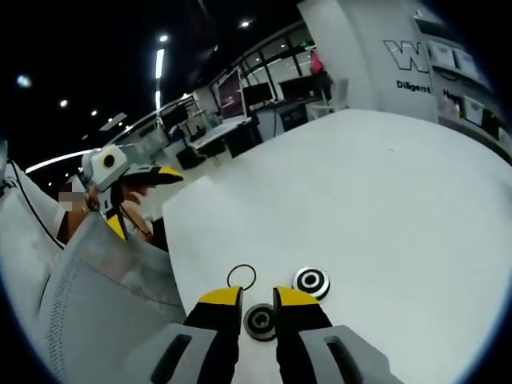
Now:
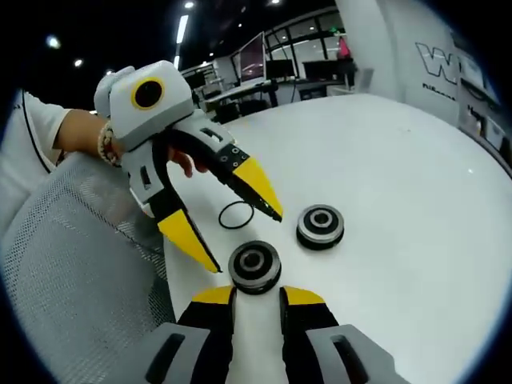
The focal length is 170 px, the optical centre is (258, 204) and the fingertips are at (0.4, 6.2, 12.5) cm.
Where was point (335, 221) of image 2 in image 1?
[321, 280]
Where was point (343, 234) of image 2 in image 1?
[329, 286]
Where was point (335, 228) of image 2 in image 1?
[321, 286]
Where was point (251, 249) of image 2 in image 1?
[259, 311]
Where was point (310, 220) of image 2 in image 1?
[302, 282]
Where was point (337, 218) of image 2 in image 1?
[323, 276]
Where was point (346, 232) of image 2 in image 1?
[332, 282]
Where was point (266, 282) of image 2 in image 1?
[273, 335]
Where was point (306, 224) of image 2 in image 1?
[298, 285]
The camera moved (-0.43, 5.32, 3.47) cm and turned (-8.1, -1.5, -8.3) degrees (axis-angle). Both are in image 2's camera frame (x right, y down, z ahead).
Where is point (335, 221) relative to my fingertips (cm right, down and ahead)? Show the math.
In image 1: (321, 280)
Lens distortion: too large to triangulate
Depth: about 13.5 cm
Right of the camera: about 6.6 cm
Down from the camera: about 1.5 cm
From the fingertips = (right, down, depth) - fingertips = (6.6, 1.5, 13.5) - (0.4, 6.2, 12.5) = (6.2, -4.7, 1.0) cm
Would closing now pinch that exact spot? no
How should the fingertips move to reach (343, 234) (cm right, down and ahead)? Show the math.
In image 1: (329, 286)
Lens distortion: too large to triangulate
Depth: about 13.4 cm
Right of the camera: about 7.5 cm
Down from the camera: about 2.6 cm
From the fingertips = (right, down, depth) - fingertips = (7.5, 2.6, 13.4) - (0.4, 6.2, 12.5) = (7.1, -3.6, 0.9) cm
Would closing now pinch that exact spot? no
